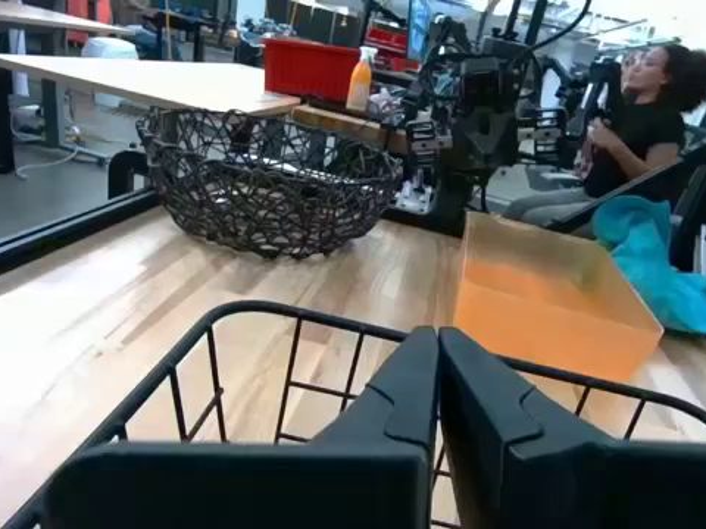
The actual distance between the spot at pixel (439, 381) and the orange tray @ (549, 307) is close to 14.2 inches.
The spot at pixel (153, 157) is at a depth of 20.1 inches.
The camera sees the orange tray @ (549, 307) at a depth of 15.9 inches.
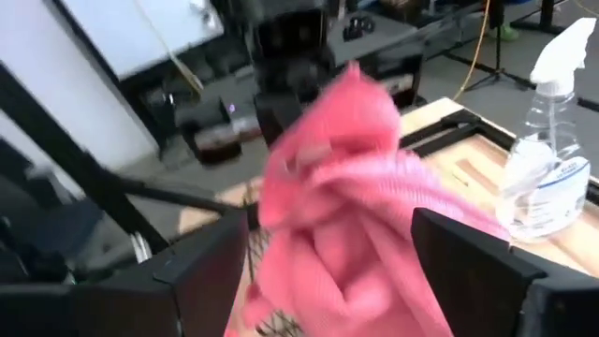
The actual distance between the spot at pixel (531, 191) and the spot at pixel (150, 159) is close to 149.7 inches.
The spot at pixel (113, 35) is at a depth of 114.7 inches.
The camera sees the spot at pixel (364, 102) at a depth of 6.0 inches.
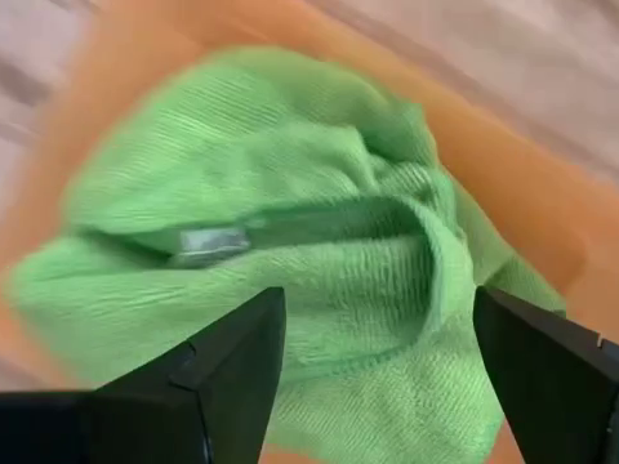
The actual distance between the spot at pixel (441, 440) and the green towel @ (288, 258) is close to 3.5 inches.
The green towel @ (288, 258) is at a depth of 5.4 inches.
The camera sees the spot at pixel (353, 235) at a depth of 5.7 inches.
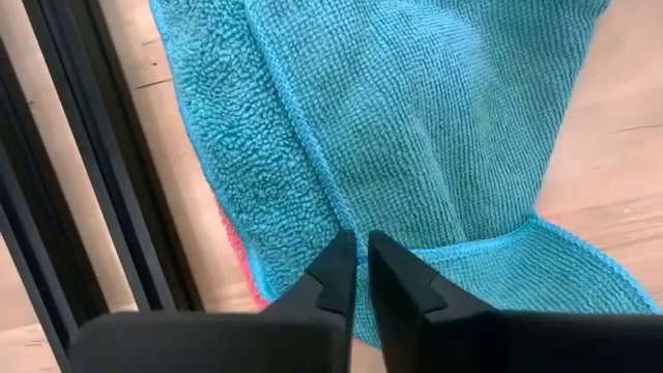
The actual distance between the teal towel @ (415, 123) and the spot at pixel (240, 205) is close to 2.7 inches.
The spot at pixel (240, 205) is at a depth of 4.6 inches.
The camera sees the spot at pixel (486, 280) at a depth of 5.3 inches.
